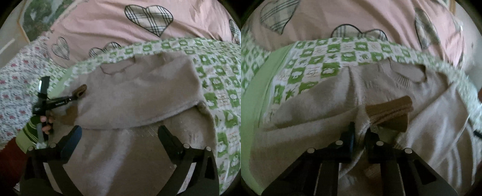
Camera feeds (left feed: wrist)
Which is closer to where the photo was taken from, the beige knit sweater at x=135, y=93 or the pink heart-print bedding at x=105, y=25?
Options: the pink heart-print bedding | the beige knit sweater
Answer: the beige knit sweater
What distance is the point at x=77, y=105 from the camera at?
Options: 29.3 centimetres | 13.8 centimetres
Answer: 29.3 centimetres
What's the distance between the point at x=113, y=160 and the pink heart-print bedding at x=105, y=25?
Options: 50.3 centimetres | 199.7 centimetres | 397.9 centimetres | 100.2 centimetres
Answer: 50.3 centimetres
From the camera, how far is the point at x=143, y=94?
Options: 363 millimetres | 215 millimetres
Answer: 215 millimetres
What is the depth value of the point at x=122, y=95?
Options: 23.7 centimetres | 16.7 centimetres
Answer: 23.7 centimetres
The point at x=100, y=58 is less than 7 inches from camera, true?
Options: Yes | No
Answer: No
